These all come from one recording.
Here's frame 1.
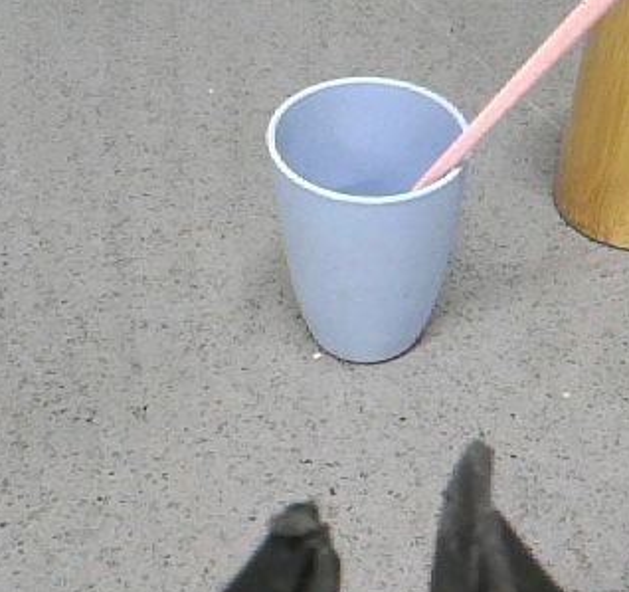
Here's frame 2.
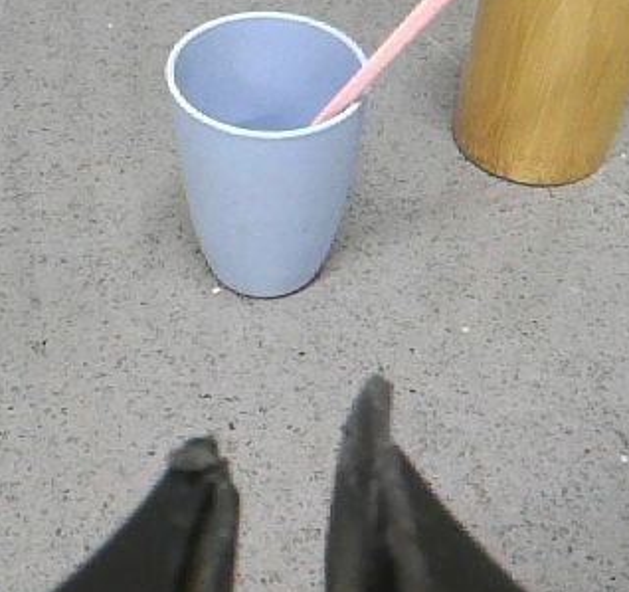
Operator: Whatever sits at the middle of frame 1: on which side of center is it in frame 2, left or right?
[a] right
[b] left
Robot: b
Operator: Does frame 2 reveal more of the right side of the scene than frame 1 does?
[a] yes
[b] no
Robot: a
